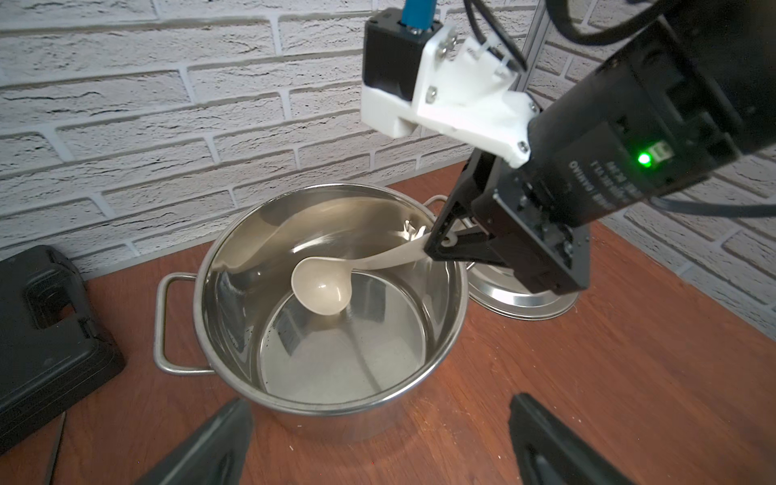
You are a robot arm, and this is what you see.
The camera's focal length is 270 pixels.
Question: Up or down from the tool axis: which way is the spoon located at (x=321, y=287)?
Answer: down

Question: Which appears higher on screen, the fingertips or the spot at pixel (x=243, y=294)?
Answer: the spot at pixel (x=243, y=294)

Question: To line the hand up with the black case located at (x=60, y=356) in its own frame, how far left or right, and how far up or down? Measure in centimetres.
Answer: 36.0 cm to the left, 14.8 cm down

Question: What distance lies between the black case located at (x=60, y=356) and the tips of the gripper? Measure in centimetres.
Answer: approx. 42.1 cm

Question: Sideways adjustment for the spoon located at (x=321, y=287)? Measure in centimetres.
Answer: 8.2 cm to the left

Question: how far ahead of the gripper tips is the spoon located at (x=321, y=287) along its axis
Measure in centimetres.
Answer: approx. 24.6 cm

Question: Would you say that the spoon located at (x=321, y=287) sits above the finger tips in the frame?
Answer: yes

